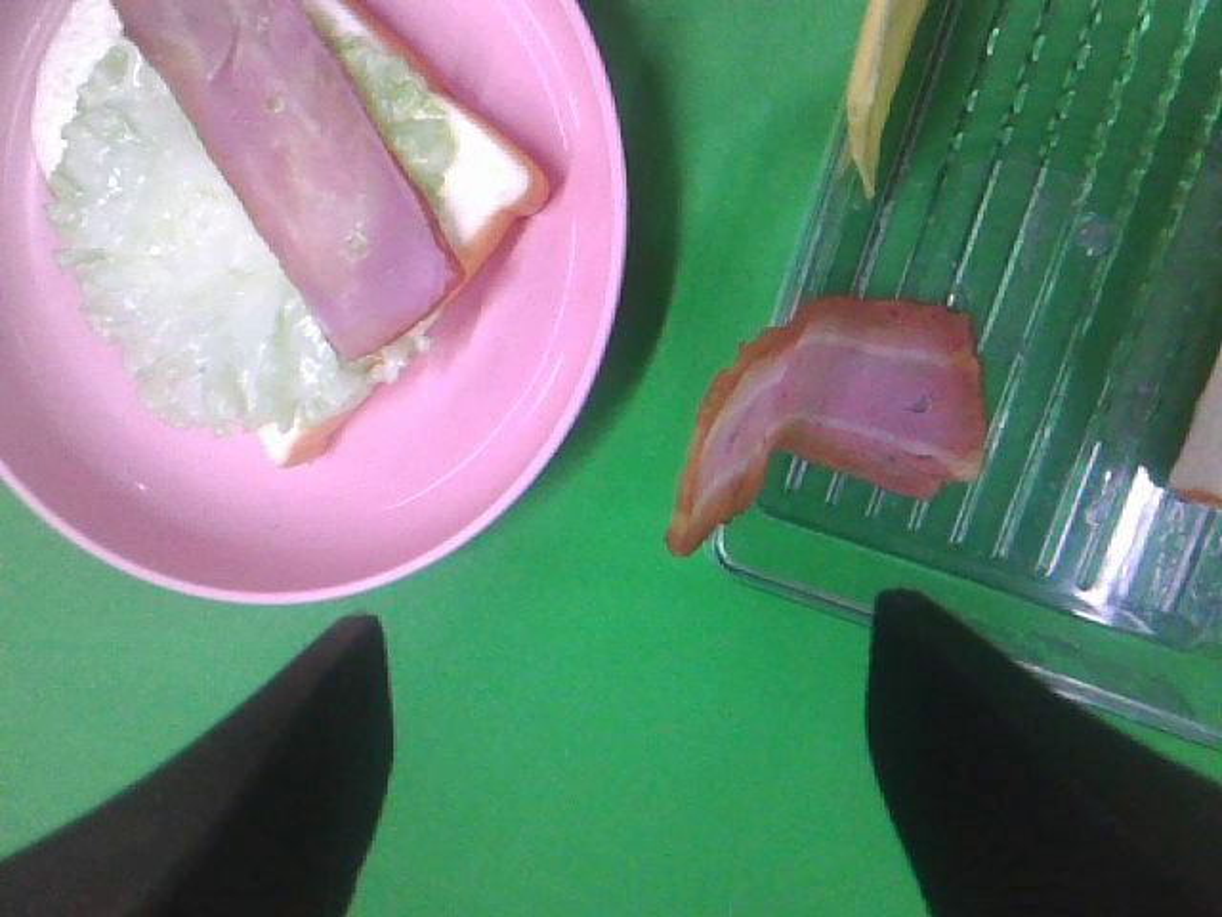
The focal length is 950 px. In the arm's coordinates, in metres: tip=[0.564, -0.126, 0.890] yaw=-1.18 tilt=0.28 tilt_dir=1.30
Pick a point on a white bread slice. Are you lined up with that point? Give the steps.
White bread slice: at (493, 186)
Going straight down, the gripper lands at: (676, 526)
Offset right in the image ≈ -0.060 m
Offset up in the image ≈ 0.066 m
Image right, in the arm's axes = (cos(yaw), sin(yaw)) = (cos(-1.18), sin(-1.18)) = (0.381, -0.925)
Image up, in the arm's axes = (-sin(yaw), cos(yaw)) = (0.925, 0.381)
Move = offset right × image right + offset up × image up = -0.060 × (0.381, -0.925) + 0.066 × (0.925, 0.381) = (0.038, 0.081) m
New position = tip + move = (0.564, -0.126) + (0.038, 0.081) = (0.602, -0.045) m
Distance to move = √(0.038² + 0.081²) = 0.089 m
Lined up (within 0.02 m)? 0.089 ≥ 0.02, so no
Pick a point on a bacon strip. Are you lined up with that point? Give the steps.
Bacon strip: at (270, 100)
Going straight down, the gripper lands at: (676, 526)
Offset right in the image ≈ -0.119 m
Offset up in the image ≈ 0.087 m
Image right, in the arm's axes = (cos(yaw), sin(yaw)) = (cos(-1.18), sin(-1.18)) = (0.381, -0.925)
Image up, in the arm's axes = (-sin(yaw), cos(yaw)) = (0.925, 0.381)
Move = offset right × image right + offset up × image up = -0.119 × (0.381, -0.925) + 0.087 × (0.925, 0.381) = (0.035, 0.143) m
New position = tip + move = (0.564, -0.126) + (0.035, 0.143) = (0.599, 0.017) m
Distance to move = √(0.035² + 0.143²) = 0.147 m
Lined up (within 0.02 m)? 0.147 ≥ 0.02, so no
